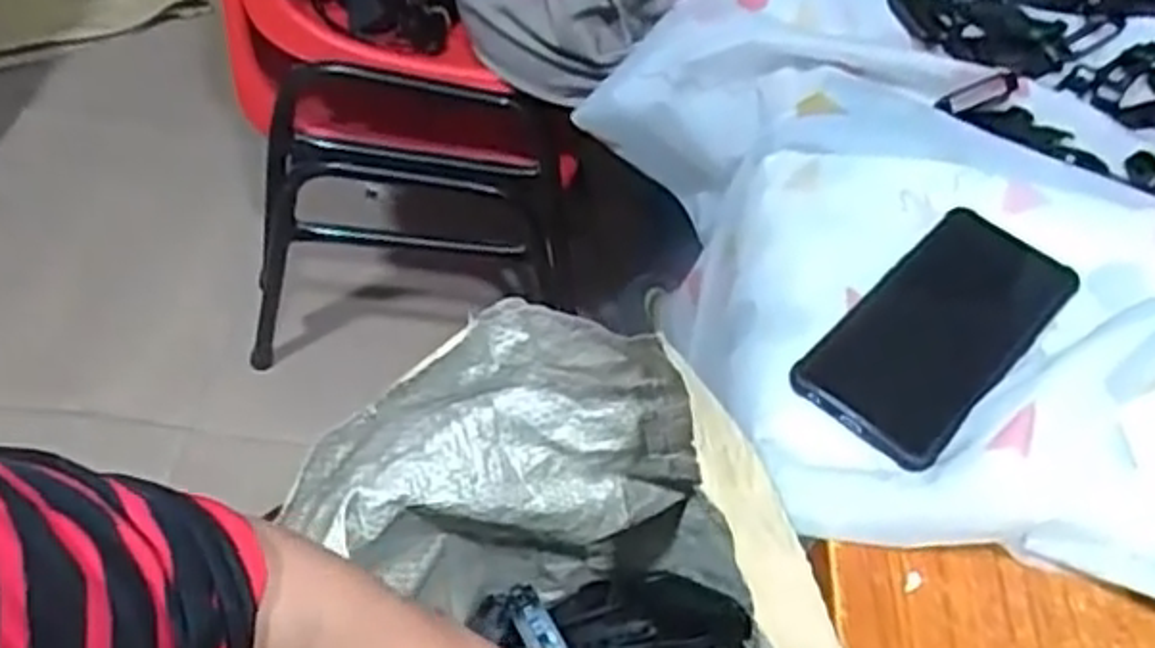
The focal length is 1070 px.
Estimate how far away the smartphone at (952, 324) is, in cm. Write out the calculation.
Opposite edges: (1012, 235), (849, 431)
Actual size parallel to the image plane: about 12.6 cm
Apparent size = sqrt((1012 - 849)^2 + (431 - 235)^2) = 255 px
Depth = focal length * actual size / apparent size = 1070 * 12.6 / 255 = 52.9 cm
